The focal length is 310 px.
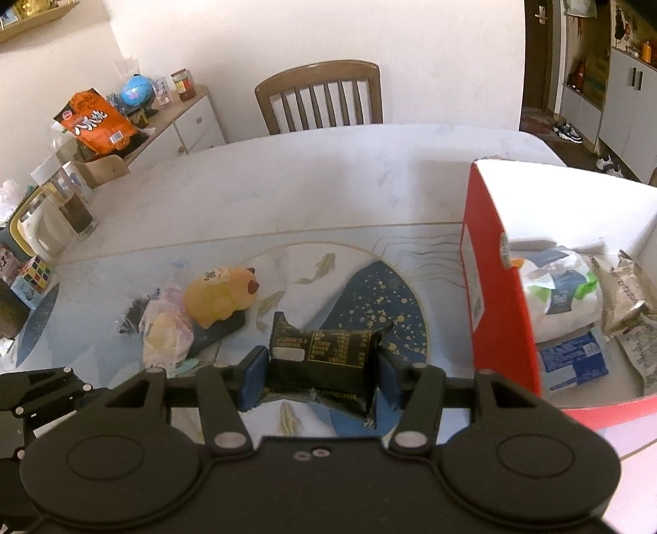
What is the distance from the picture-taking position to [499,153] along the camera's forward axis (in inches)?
16.39

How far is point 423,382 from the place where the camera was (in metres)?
0.085

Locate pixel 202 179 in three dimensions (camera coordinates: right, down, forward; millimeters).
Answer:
(-227, -188, 523)

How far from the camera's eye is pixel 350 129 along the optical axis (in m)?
0.533

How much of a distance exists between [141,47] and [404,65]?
1.101 m

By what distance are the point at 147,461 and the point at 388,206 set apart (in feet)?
1.228

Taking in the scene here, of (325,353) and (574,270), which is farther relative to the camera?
(574,270)

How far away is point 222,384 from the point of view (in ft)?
0.269

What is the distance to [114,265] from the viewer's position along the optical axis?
1.372 ft

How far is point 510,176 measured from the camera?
0.225 meters

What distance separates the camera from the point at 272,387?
0.127 metres

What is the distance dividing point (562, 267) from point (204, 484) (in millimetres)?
288

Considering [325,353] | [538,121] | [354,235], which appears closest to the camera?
[325,353]

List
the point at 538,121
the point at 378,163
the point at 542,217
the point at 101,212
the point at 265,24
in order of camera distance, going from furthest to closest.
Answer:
the point at 538,121, the point at 265,24, the point at 101,212, the point at 378,163, the point at 542,217

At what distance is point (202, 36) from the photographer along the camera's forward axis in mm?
843

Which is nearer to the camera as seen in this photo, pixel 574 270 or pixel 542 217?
pixel 574 270

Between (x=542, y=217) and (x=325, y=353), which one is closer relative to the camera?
(x=325, y=353)

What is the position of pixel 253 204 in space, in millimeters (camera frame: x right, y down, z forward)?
(-102, -111, 433)

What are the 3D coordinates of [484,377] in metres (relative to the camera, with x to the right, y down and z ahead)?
(0.049, 0.030, 0.080)

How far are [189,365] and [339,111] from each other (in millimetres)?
1121

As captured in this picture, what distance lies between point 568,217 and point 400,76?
1.000m

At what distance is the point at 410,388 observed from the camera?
3.57 inches

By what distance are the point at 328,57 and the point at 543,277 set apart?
43.36 inches
